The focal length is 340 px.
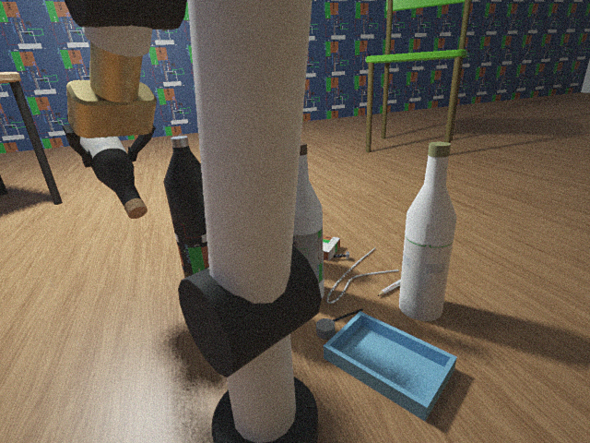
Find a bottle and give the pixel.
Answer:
(429, 241)

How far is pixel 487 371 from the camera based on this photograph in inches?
19.17

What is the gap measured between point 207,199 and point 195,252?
44.5 centimetres

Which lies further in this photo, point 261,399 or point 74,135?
point 74,135

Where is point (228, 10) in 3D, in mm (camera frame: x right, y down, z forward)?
(-36, -113, 180)

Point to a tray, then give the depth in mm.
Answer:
[392,363], 506 mm

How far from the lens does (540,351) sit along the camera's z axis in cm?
51.5

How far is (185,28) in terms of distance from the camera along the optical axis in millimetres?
2462

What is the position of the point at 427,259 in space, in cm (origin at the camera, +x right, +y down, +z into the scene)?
(21.3, 6.2, 54.1)

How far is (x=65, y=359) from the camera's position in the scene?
55.3 centimetres

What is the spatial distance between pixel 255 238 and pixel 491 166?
1473 millimetres

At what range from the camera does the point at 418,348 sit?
1.688 ft

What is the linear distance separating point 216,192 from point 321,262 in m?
0.41

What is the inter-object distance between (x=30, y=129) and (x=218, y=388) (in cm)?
118.9

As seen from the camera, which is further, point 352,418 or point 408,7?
point 408,7

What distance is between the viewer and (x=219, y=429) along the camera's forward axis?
392mm

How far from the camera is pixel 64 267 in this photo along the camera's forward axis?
83.4 centimetres

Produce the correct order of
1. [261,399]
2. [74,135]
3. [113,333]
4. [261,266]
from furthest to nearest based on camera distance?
[113,333]
[74,135]
[261,399]
[261,266]

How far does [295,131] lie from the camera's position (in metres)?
0.23
